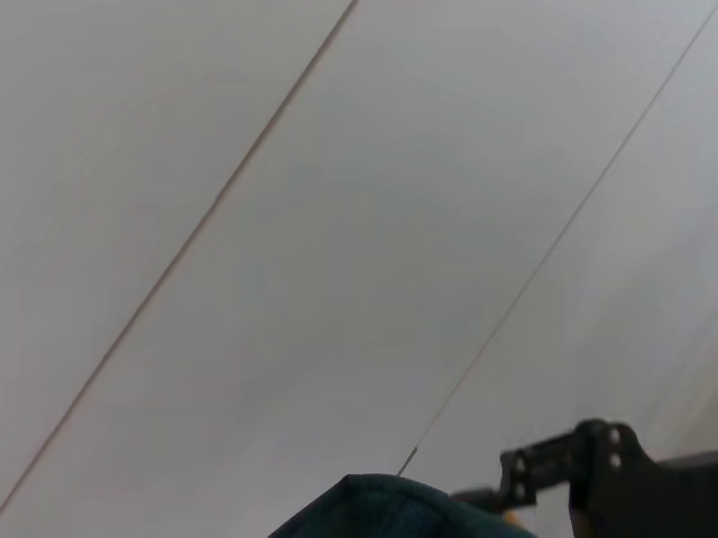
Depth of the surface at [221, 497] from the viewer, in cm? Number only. 49.6
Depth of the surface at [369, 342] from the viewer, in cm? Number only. 53.3
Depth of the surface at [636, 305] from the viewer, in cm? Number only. 91.1
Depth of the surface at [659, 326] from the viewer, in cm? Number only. 101.9
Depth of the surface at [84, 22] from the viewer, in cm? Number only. 28.7
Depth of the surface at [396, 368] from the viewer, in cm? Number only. 57.7
